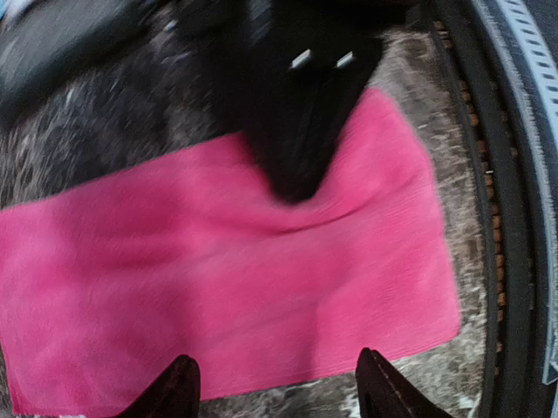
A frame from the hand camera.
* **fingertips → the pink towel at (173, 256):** 8.2 centimetres
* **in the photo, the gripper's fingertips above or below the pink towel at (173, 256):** below
